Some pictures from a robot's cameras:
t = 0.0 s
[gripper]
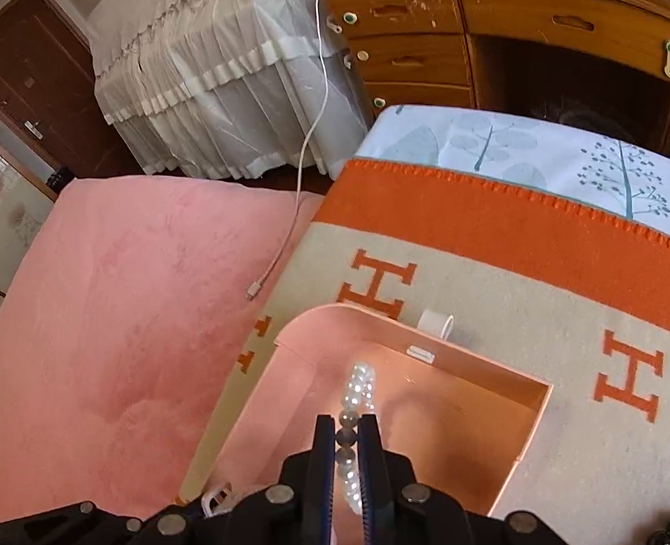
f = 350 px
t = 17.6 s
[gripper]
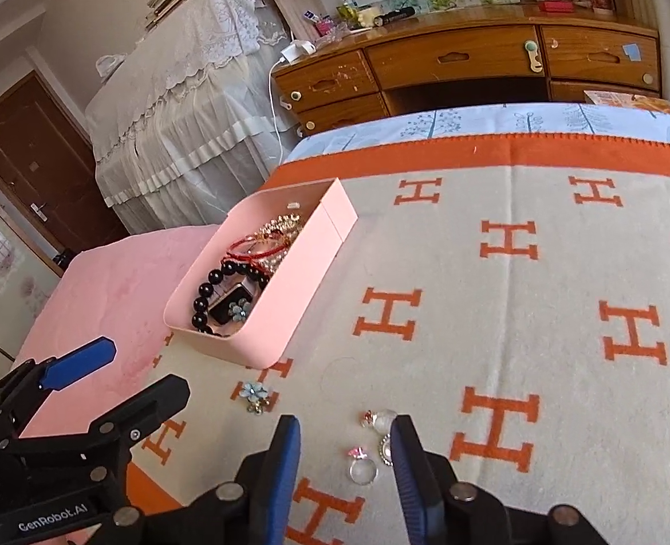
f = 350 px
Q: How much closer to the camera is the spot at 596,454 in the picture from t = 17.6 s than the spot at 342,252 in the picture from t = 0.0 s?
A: 13.2 cm
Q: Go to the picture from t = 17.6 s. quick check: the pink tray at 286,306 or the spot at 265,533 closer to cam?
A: the spot at 265,533
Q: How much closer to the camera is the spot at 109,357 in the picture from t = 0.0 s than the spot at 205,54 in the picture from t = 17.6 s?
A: 58.3 cm
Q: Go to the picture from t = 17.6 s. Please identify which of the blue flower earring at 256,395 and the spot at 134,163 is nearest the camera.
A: the blue flower earring at 256,395
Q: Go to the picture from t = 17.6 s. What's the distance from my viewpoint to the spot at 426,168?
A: about 36.1 cm
